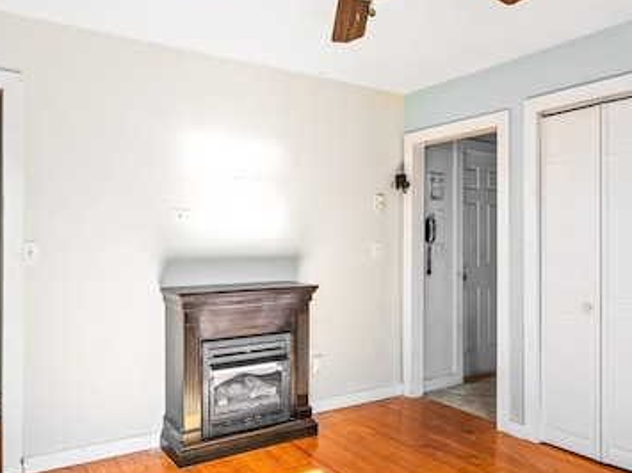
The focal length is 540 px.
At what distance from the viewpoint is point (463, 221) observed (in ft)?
16.1

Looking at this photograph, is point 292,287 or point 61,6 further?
point 292,287

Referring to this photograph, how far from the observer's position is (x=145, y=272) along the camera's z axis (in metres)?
3.34

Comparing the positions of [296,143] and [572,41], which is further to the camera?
[296,143]

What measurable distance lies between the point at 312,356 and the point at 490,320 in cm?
211

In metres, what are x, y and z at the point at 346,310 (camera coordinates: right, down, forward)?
(0.24, 0.58, 4.19)

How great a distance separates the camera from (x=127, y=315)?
3.28m

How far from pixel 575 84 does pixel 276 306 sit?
2278 millimetres

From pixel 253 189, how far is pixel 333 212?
2.28ft

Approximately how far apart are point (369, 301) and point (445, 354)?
3.23 ft

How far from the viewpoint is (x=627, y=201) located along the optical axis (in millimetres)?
3060

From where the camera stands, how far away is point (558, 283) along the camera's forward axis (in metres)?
3.41

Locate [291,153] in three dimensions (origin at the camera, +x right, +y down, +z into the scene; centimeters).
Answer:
(-18, -59, 393)

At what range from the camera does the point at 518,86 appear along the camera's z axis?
11.8 ft

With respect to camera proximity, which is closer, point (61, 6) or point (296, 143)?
point (61, 6)

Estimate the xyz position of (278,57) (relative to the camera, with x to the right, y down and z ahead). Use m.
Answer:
(-0.25, -1.19, 3.64)

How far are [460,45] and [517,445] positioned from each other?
2530 millimetres

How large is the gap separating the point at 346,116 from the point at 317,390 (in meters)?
2.10

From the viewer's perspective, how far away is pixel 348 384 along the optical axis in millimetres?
4177

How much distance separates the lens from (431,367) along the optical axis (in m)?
4.65

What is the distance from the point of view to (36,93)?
3025mm
